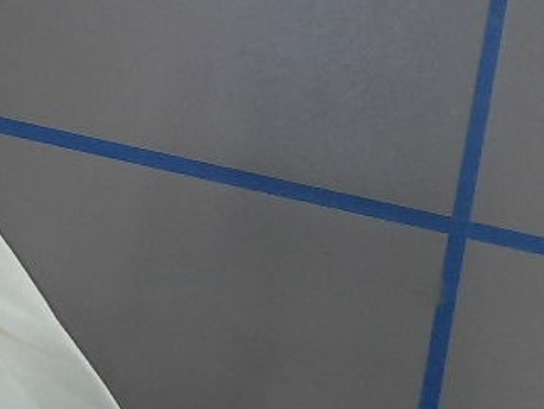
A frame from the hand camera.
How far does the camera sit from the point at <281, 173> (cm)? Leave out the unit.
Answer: 45.0
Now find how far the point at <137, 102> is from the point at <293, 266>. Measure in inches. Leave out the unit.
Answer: 5.3
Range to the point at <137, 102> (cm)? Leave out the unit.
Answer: 45.9
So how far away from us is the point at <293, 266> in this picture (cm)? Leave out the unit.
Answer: 43.5
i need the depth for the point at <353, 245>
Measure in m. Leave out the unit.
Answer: 0.440
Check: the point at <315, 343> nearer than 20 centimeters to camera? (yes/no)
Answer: No
